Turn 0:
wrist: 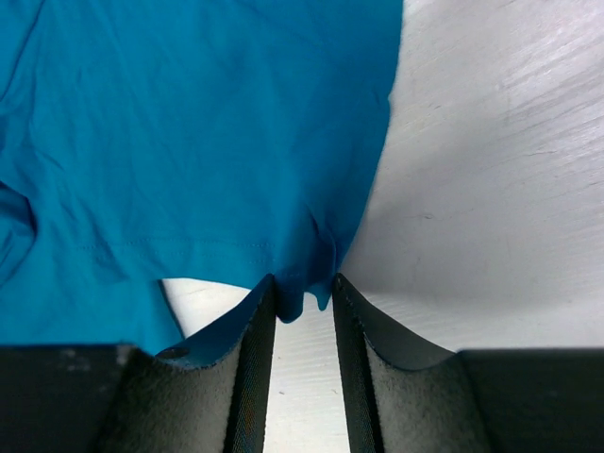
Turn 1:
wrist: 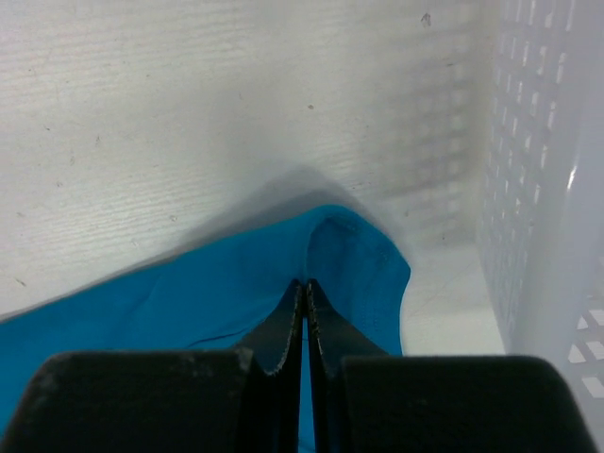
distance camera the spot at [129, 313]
It's roughly 197 millimeters from the lens.
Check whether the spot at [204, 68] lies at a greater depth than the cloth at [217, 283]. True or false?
false
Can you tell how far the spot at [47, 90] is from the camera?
Around 145 millimeters.
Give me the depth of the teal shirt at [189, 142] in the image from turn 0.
Depth: 137 millimeters.
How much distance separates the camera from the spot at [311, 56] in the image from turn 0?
The depth is 106 millimeters.
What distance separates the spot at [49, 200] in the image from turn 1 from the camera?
It's roughly 168 millimeters from the lens.
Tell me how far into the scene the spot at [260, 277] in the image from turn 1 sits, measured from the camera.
Its depth is about 182 millimeters.
